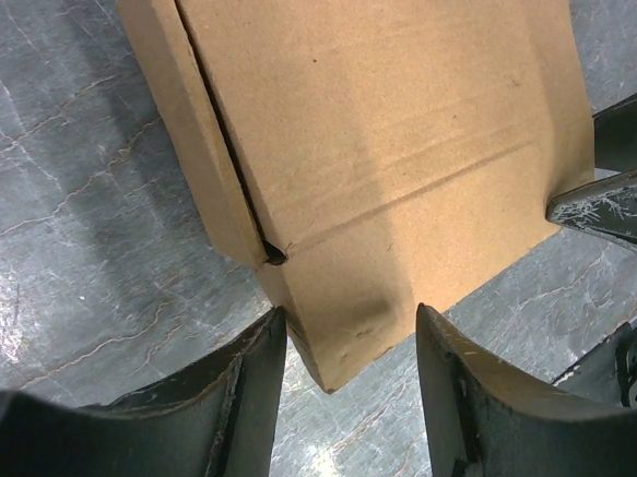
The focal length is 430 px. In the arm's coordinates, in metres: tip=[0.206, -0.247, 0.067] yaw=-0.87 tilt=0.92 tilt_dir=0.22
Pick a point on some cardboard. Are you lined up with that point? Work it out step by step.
Cardboard: pixel (389, 142)
Spot straight below the gripper: (349, 318)
Gap right in the image ≈ 0.013 m
Gap up in the image ≈ 0.061 m
Image right, in the arm's axes = (cos(yaw), sin(yaw)) = (cos(-0.87), sin(-0.87)) = (0.645, -0.764)
Image up, in the arm's axes = (-sin(yaw), cos(yaw)) = (0.764, 0.645)
Move = gap right · image right + gap up · image up = 0.013 · (0.645, -0.764) + 0.061 · (0.764, 0.645) = (0.055, 0.029) m
Target = tip + move = (0.206, -0.247) + (0.055, 0.029) = (0.261, -0.218) m
Distance to move = √(0.055² + 0.029²) = 0.062 m
Lined up (within 0.02 m)? 0.062 ≥ 0.02, so no
